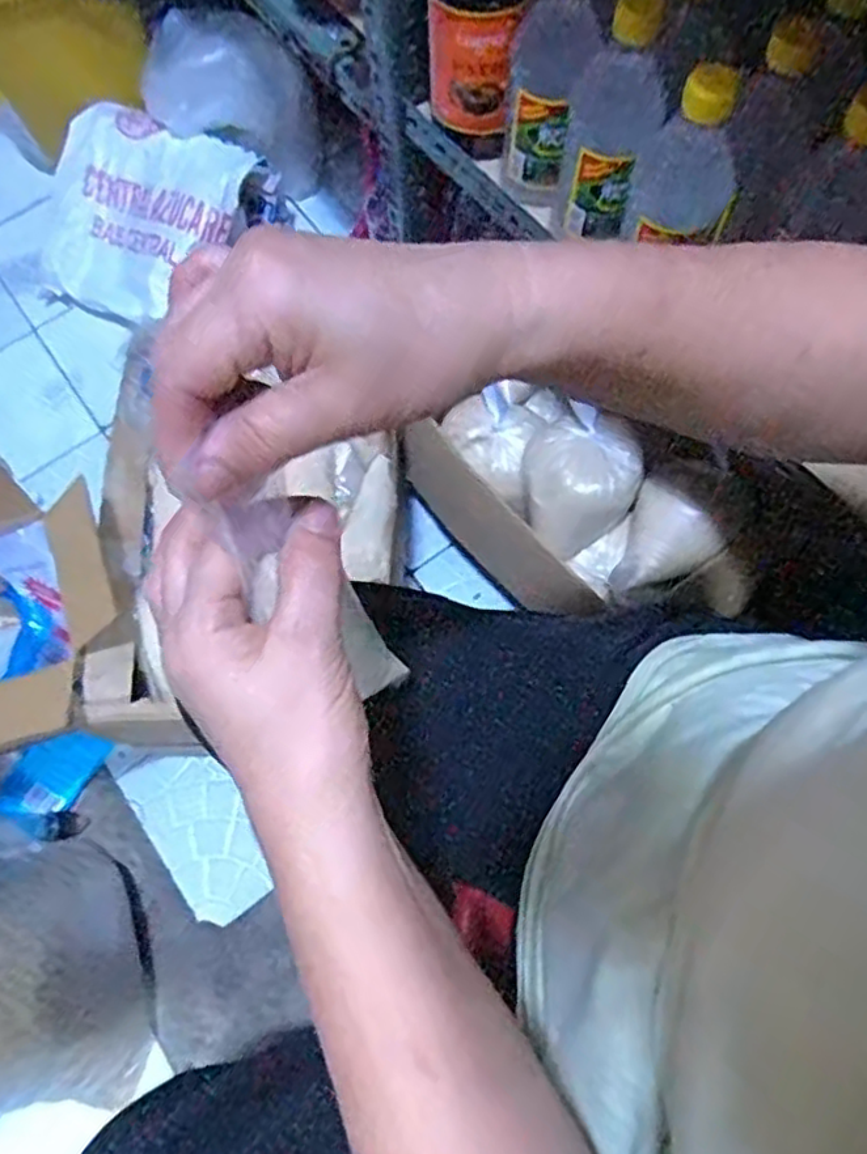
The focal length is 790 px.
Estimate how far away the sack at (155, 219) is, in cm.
103.7
